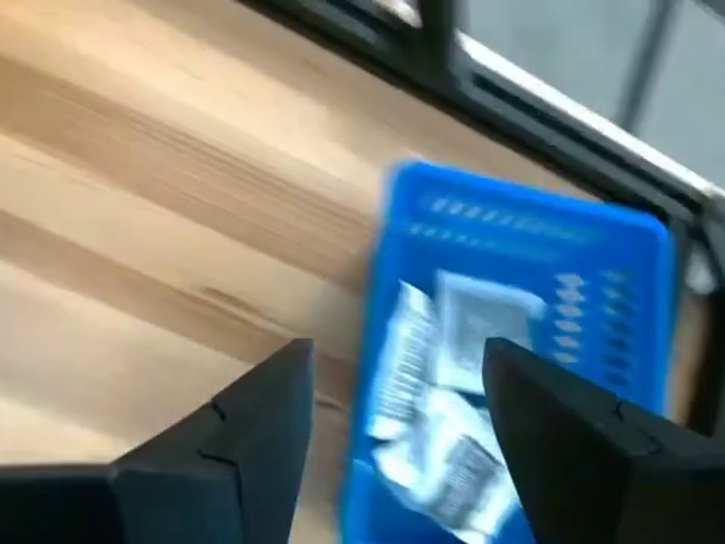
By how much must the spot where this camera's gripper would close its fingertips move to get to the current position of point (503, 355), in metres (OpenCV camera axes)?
(0.017, -0.003, -0.015)

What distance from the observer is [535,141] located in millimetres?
230

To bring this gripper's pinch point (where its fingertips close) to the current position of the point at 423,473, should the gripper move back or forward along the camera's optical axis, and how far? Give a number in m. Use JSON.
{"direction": "forward", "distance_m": 0.080}

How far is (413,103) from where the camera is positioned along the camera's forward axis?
9.13 inches

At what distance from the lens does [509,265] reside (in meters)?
0.221

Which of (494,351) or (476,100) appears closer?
(494,351)

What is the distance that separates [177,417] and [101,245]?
73 millimetres

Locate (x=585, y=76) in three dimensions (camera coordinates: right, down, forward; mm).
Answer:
(477, -419, 1045)

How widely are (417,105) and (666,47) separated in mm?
1188

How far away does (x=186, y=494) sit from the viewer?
0.045 metres

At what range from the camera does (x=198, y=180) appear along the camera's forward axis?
202 mm

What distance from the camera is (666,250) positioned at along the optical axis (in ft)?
0.615

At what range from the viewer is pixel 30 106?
7.37 inches

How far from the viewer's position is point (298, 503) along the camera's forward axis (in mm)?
197

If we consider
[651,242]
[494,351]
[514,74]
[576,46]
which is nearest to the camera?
[494,351]

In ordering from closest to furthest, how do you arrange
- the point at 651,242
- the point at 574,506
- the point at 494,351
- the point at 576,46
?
the point at 574,506 → the point at 494,351 → the point at 651,242 → the point at 576,46

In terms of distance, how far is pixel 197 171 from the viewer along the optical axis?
202 millimetres

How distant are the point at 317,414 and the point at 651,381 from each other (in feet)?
0.429

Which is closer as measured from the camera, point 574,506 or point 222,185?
point 574,506

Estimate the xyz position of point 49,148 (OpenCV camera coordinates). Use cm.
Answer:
(-12.1, -4.8, 18.7)

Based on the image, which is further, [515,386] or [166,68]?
[166,68]

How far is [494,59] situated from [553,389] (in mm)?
196

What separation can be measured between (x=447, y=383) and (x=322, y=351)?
0.054m

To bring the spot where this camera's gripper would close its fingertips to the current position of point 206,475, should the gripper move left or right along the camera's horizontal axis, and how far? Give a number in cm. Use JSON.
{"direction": "left", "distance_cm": 2.6}

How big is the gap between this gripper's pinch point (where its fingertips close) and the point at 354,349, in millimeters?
104

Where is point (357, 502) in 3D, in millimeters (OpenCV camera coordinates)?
(-2, 79, 167)

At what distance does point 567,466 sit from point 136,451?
0.060m
